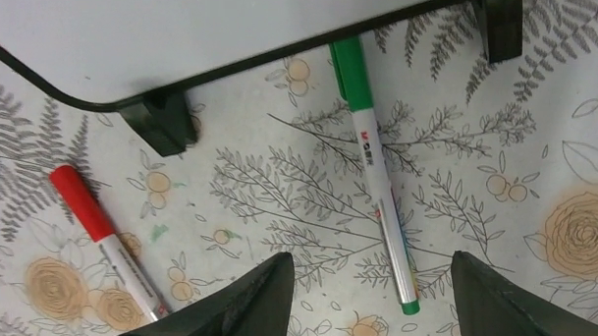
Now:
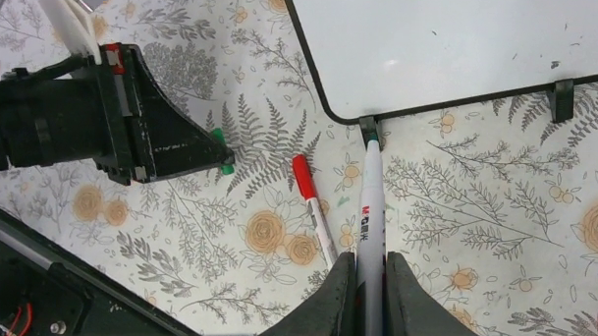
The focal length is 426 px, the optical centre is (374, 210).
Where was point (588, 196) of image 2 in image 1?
[551, 188]
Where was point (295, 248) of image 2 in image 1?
[109, 308]
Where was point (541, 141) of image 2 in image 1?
[468, 96]
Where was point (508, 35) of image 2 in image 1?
out of view
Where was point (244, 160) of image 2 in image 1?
out of view
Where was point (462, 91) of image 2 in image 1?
[305, 25]
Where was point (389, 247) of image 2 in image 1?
hidden
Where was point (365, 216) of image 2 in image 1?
moved
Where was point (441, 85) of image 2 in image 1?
[257, 20]
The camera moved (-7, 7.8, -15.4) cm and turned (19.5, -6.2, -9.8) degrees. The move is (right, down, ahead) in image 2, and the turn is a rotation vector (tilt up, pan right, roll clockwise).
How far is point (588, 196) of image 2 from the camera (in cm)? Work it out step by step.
Match in image 1: (551, 188)
Lens distortion: small
Corrected for the turn = (551, 188) rotated by (-19.5, 6.2, 9.8) degrees = (608, 378)
Shift in y = 378 - 196 = 182 px
Pixels from centre = 378 - 210 = 168 px
Depth = (focal length · move down - pixels from centre · move ahead) / shift = (426 · 7.8 - 168 · (-15.4)) / 182 = (3322.8 - (-2587.2)) / 182 = 5910 / 182 = 32.5 cm
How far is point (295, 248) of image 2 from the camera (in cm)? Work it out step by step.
Match in image 1: (109, 308)
Lens distortion: small
Corrected for the turn = (109, 308) rotated by (-19.5, 6.2, 9.8) degrees = (115, 418)
Shift in x = 115 - 295 = -180 px
Pixels from centre = 115 - 374 = -259 px
Depth = (focal length · move right - pixels from centre · move ahead) / shift = (426 · (-7) - (-259) · (-15.4)) / (-180) = (-2982 - 3988.6) / (-180) = -6970.6 / (-180) = 38.7 cm
